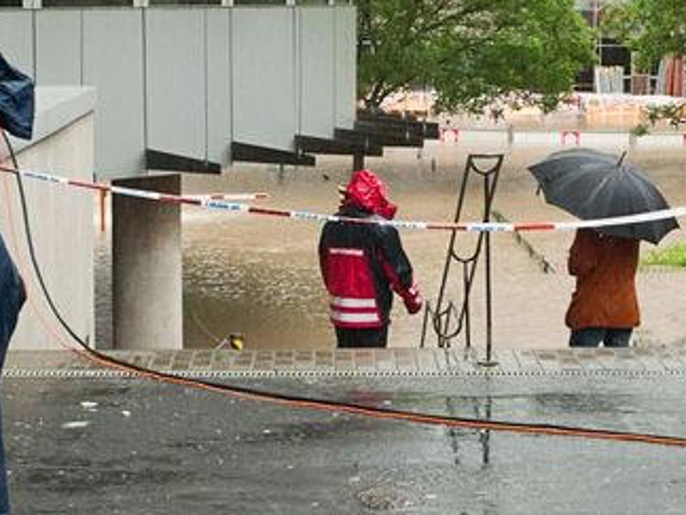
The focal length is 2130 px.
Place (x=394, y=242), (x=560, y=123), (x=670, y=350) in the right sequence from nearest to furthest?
1. (x=670, y=350)
2. (x=394, y=242)
3. (x=560, y=123)

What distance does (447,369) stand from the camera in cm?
1029

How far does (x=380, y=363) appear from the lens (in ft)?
34.5

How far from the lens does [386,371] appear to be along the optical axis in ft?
33.7

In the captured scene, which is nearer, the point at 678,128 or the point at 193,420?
the point at 193,420

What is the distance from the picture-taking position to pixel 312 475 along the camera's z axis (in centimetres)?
787

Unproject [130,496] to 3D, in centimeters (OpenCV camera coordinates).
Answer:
(-75, 84, 755)

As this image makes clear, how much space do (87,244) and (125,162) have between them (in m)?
6.90

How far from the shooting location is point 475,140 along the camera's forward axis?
64705 mm

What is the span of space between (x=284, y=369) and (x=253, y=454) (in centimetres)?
208

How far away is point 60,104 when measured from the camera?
1380 centimetres

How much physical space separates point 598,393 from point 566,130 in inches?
2166

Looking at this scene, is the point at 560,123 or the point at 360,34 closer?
the point at 360,34

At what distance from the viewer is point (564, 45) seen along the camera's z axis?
5064 cm

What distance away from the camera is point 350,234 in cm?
1370

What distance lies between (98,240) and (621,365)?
27.9m

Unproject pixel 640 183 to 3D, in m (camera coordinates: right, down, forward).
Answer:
(1.91, -0.48, 13.72)

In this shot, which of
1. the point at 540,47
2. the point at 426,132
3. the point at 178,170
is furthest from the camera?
the point at 540,47

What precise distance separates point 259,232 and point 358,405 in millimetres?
28895

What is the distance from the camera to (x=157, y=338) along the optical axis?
983 inches

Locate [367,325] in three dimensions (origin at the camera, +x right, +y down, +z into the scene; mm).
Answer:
(156, 433, 13715)

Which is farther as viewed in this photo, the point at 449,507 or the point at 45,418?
the point at 45,418

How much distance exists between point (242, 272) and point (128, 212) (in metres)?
7.81
